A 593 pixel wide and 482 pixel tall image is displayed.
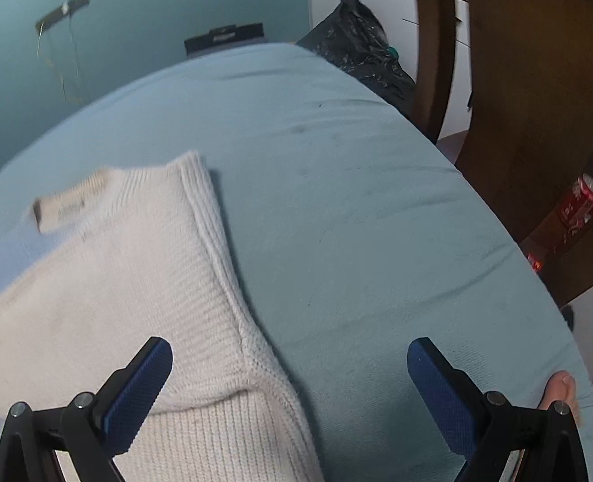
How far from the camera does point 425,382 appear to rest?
86 mm

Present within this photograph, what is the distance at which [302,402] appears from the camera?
167mm

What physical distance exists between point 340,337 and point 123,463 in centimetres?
19.9

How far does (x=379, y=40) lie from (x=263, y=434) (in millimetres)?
1137

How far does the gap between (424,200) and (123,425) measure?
0.301 metres

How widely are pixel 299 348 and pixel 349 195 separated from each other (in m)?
0.158

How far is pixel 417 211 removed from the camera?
263mm

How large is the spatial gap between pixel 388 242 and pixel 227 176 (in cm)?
18.2

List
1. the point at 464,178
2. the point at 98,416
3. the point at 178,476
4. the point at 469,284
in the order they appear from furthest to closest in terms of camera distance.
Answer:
the point at 464,178, the point at 469,284, the point at 178,476, the point at 98,416

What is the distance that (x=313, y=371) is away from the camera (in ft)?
0.588

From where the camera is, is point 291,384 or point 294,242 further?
point 294,242

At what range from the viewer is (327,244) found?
0.791 ft

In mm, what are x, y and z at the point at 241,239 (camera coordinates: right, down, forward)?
(-49, -1, 246)

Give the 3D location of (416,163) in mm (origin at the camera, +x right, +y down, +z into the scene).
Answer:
(145, -96, 307)

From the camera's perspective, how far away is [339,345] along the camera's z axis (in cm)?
19.0

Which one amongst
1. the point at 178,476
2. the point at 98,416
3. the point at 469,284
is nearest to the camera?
the point at 98,416

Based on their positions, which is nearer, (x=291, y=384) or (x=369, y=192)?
(x=291, y=384)

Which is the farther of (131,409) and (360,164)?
(360,164)

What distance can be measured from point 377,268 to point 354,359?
79 mm

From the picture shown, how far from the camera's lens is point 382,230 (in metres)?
0.250

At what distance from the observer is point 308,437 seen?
0.146 metres

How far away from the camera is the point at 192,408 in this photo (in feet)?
0.512

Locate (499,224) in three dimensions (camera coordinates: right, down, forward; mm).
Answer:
(233, -24, 257)
